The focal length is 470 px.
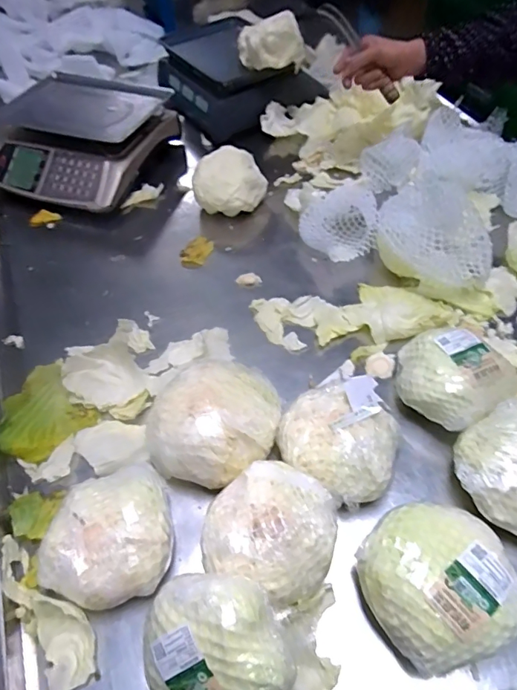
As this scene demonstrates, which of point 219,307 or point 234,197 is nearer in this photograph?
point 219,307

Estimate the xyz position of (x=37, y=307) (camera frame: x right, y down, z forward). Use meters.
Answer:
(-0.402, -0.068, 0.868)

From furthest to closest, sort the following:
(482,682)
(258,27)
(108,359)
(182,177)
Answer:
(182,177)
(258,27)
(108,359)
(482,682)

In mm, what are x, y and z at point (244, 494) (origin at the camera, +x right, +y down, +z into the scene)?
(-17, 172, 538)

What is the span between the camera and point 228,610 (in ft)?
1.415

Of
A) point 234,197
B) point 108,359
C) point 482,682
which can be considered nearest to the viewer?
point 482,682

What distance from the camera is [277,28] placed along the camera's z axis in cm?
104.7

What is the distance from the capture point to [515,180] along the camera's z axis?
908mm

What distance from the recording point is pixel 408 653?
46.2 centimetres

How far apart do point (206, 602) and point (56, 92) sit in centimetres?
119.0

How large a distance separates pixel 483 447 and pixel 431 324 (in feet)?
0.774

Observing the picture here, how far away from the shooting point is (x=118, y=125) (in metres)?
1.084

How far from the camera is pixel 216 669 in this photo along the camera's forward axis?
41.6 cm

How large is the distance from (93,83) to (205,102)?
0.284 metres

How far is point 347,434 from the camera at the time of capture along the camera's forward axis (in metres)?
0.582

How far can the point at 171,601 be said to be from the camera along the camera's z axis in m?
0.456

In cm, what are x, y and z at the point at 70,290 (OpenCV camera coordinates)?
(-35.1, -10.0, 89.2)

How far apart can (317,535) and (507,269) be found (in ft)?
1.942

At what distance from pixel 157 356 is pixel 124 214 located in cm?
43.6

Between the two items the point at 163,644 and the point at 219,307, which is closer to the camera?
the point at 163,644

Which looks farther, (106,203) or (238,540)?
(106,203)

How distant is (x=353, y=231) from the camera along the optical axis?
3.078ft

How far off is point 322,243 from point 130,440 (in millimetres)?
514
